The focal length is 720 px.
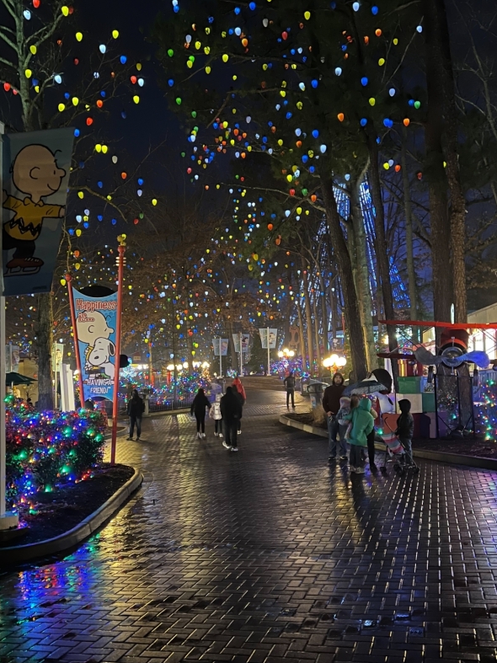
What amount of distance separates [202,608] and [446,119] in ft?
54.5

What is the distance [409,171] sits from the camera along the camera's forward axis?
111 ft

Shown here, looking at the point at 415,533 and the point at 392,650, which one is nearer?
the point at 392,650

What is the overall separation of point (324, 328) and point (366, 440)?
130 ft

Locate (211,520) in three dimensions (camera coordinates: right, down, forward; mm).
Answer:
(-504, 2538, 9546)

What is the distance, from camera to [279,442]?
2092 centimetres

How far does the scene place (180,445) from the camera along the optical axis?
835 inches

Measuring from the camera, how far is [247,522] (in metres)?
9.27

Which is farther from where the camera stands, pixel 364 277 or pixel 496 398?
pixel 364 277

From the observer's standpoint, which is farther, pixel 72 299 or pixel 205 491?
pixel 72 299

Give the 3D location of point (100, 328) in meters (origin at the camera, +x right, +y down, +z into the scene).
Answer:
(-2.98, -0.07, 14.45)

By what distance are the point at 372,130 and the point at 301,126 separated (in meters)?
2.08

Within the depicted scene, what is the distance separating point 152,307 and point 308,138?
923 inches

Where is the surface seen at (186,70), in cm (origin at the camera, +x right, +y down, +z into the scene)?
(-181, -760, 2129)

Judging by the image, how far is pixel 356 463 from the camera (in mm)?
13456

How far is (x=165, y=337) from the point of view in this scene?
218 ft

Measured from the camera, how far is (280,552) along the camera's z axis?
7.54 metres

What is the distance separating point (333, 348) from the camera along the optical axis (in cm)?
5652

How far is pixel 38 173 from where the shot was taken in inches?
331

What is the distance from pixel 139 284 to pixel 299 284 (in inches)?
727

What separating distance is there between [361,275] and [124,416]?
15032mm

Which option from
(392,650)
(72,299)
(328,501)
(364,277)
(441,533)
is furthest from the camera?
(364,277)

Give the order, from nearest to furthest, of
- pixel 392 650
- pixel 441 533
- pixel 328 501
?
pixel 392 650 → pixel 441 533 → pixel 328 501
